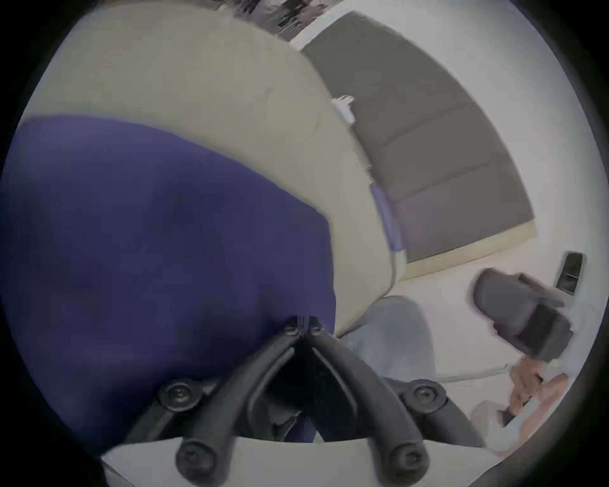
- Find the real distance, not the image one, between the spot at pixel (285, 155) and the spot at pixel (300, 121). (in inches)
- Approximately 4.3 inches.
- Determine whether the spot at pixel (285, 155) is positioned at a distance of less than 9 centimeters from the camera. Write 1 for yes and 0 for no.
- 0
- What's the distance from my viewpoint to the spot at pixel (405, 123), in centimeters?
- Approximately 36.1 centimeters.
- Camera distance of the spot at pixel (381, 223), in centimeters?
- Approximately 36.9 centimeters.
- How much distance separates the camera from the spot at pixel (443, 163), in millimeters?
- Approximately 318 millimeters.
